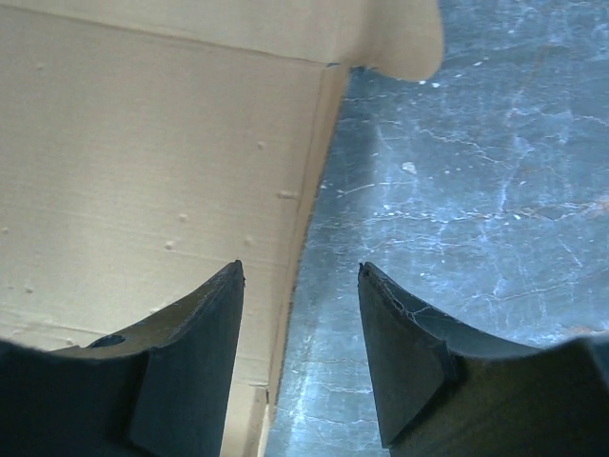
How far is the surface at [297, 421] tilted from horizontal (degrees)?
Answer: 0°
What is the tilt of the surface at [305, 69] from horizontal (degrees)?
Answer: 1°
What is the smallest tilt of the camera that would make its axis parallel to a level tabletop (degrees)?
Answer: 64°
